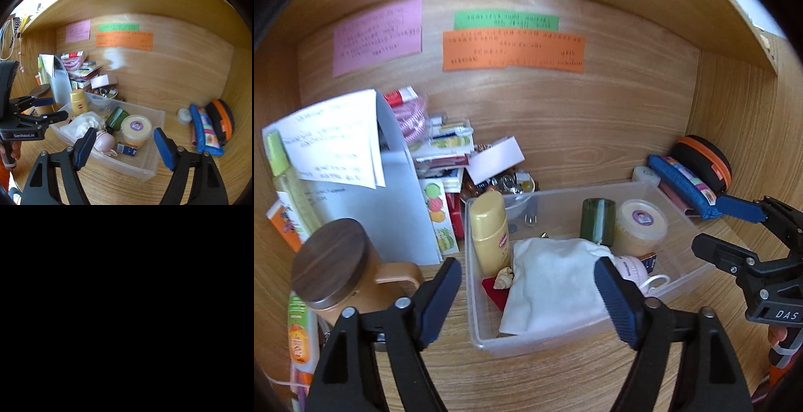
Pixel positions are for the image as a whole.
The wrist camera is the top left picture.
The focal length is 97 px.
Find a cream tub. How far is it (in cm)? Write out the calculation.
Pixel: (136, 128)
Opposite edges: (121, 123), (149, 136)
Apparent size = sqrt((149 - 121)^2 + (136 - 123)^2) = 31 px
True size ≈ 6.6 cm
Distance from the camera = focal length * true size / apparent size = 97 * 6.6 / 31 = 20.7 cm
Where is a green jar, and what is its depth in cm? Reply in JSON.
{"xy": [117, 117], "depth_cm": 22.9}
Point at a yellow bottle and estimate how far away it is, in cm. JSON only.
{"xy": [78, 103], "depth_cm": 24.6}
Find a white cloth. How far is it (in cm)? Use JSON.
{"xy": [85, 124], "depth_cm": 17.9}
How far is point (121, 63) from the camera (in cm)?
32.7
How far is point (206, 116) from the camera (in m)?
0.235
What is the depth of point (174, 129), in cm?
28.6
